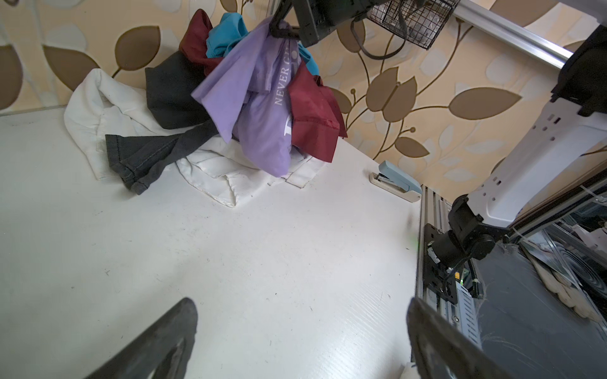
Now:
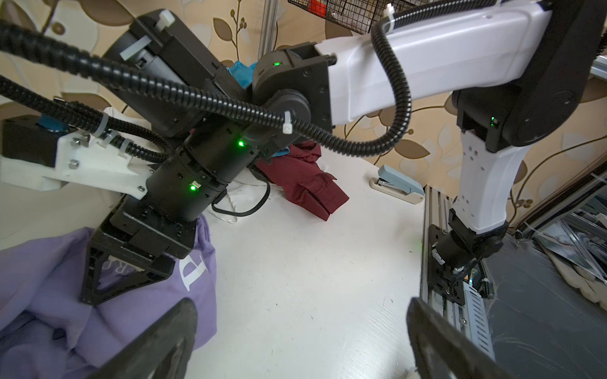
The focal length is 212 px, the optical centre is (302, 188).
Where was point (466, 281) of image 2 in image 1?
[457, 281]
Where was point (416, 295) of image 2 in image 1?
[413, 292]
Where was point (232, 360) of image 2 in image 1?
[229, 350]
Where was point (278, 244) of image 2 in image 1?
[278, 232]
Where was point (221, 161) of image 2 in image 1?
moved
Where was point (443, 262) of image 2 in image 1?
[438, 261]
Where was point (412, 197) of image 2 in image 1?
[410, 195]
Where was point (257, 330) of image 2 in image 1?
[255, 319]
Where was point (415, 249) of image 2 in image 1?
[412, 247]
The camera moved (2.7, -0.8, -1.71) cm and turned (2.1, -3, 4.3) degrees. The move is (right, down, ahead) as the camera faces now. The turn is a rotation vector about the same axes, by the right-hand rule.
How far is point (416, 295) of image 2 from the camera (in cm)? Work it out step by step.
In image 1: (413, 292)
Lens distortion: small, but non-square pixels can throw off triangulation
Estimated depth ≈ 40.2 cm
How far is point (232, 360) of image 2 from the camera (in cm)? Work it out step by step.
In image 1: (229, 350)
Lens distortion: small, but non-square pixels can throw off triangulation
Estimated depth ≈ 25.7 cm
